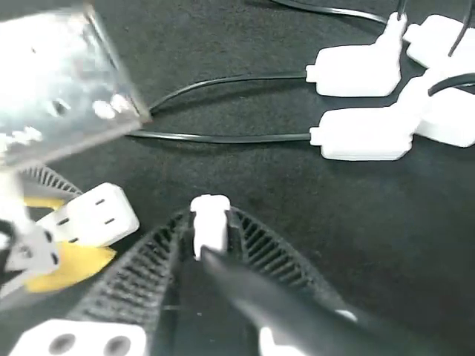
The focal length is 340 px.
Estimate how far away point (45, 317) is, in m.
0.193
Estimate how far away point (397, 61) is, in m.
0.214
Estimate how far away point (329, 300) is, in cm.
8.5
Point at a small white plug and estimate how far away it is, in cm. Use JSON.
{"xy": [210, 208], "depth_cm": 13.3}
